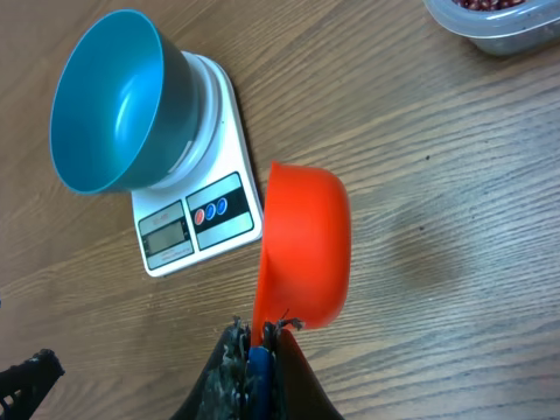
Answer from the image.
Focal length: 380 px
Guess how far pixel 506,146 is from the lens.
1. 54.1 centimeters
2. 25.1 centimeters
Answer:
2
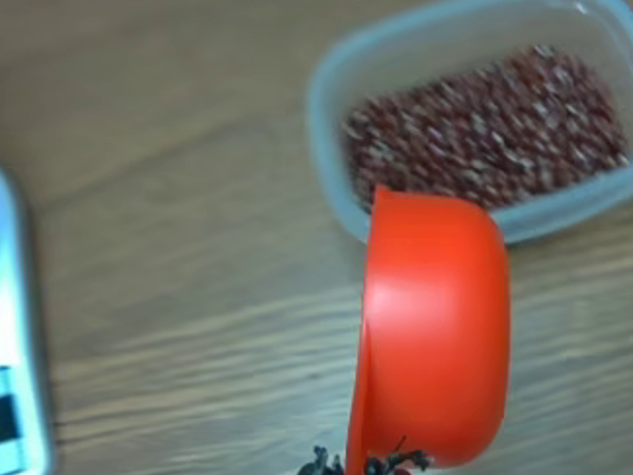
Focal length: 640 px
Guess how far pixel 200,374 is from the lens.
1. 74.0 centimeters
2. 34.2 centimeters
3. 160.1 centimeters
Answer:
2
